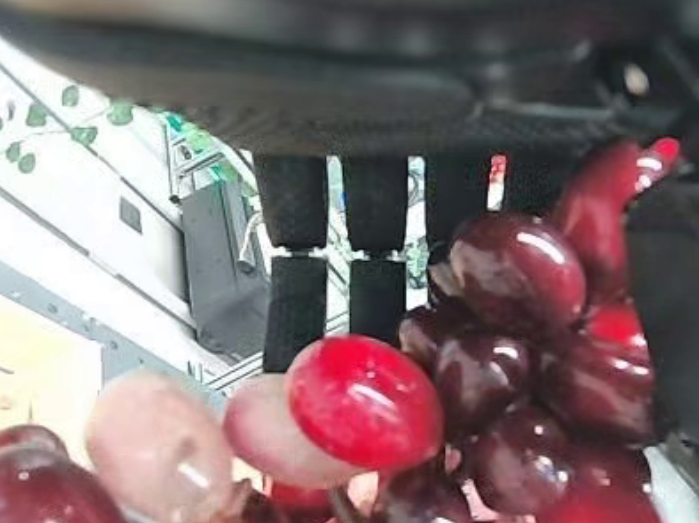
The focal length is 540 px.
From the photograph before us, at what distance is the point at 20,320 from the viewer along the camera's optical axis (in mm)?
419

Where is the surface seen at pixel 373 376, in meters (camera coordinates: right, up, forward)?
(0.004, -0.017, 0.080)

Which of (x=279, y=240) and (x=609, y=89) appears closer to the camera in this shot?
(x=609, y=89)

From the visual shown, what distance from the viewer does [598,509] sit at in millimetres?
84

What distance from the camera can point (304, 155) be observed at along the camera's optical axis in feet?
0.329

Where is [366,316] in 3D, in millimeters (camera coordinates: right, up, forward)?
(5, -14, 137)

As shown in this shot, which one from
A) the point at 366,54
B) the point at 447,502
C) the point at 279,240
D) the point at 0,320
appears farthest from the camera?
the point at 0,320

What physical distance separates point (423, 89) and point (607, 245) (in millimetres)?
52

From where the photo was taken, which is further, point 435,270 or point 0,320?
point 0,320

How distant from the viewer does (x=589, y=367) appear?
92mm

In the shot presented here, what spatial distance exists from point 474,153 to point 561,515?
6.2cm

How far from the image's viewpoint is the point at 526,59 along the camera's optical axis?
0.057 m

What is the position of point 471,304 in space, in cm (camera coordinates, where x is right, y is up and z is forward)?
(2.5, -0.8, 10.6)

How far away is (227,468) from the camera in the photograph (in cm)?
9.8

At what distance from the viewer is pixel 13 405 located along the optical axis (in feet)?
1.454

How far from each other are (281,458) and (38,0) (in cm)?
6.8

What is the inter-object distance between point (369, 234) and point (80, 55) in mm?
82

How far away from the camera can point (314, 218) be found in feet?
0.411

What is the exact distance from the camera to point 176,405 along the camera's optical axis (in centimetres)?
9.8

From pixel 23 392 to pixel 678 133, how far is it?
0.496m

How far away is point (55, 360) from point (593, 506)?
1.486 feet

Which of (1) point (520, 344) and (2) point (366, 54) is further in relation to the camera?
(1) point (520, 344)

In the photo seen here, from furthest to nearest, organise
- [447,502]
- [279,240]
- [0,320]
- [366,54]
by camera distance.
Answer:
[0,320] → [279,240] → [447,502] → [366,54]
